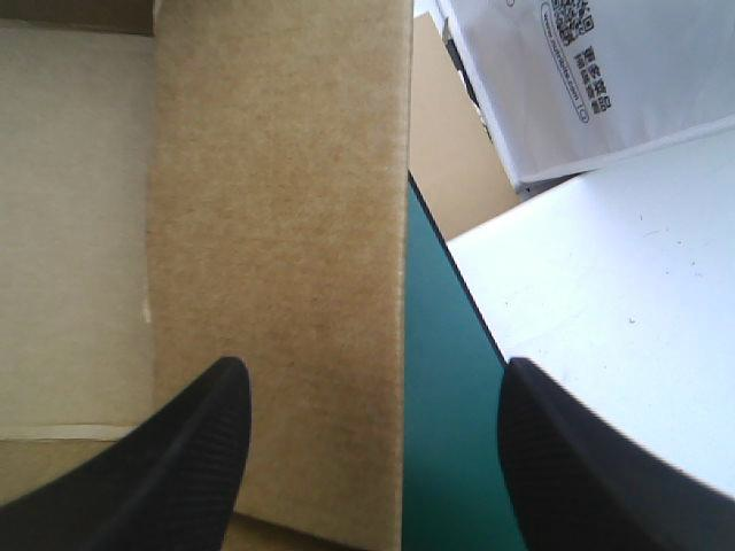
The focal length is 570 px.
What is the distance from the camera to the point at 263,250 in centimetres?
20.3

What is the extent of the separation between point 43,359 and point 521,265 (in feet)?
0.953

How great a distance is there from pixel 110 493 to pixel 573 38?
13.52 inches

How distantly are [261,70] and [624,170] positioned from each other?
300mm

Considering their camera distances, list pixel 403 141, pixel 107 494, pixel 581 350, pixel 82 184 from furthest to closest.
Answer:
pixel 581 350, pixel 82 184, pixel 403 141, pixel 107 494

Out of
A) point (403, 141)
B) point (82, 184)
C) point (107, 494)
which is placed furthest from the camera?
point (82, 184)

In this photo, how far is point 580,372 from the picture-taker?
394mm

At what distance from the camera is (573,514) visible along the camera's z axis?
0.084 m

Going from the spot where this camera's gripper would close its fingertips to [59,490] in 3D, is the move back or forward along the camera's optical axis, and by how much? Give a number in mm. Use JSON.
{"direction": "back", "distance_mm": 51}

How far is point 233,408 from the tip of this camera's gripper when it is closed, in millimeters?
31

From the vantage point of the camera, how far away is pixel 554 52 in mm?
358

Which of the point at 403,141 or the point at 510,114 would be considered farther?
the point at 510,114

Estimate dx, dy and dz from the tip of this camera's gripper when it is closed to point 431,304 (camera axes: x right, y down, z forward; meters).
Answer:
(0.033, -0.003, 0.175)

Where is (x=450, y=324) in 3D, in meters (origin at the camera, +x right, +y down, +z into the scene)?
(0.045, 0.040, 0.299)

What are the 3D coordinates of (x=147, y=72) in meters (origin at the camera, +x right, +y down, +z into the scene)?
(-0.099, -0.080, 0.260)

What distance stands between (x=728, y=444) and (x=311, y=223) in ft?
1.221

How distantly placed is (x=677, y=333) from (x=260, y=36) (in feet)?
1.149

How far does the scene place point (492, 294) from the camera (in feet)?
1.282

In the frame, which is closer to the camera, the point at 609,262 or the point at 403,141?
the point at 403,141

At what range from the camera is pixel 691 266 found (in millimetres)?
405

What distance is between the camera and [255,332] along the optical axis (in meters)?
0.203

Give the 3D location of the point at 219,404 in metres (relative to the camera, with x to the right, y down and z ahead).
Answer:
(-0.025, 0.027, 0.099)

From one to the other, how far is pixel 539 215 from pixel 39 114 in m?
0.305

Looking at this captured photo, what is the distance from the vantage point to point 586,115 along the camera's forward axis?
35.3 centimetres

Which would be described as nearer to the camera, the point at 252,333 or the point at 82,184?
the point at 252,333

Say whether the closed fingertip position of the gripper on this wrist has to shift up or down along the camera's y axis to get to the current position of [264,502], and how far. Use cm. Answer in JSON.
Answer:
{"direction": "down", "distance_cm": 5.6}

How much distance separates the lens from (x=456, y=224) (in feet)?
1.419
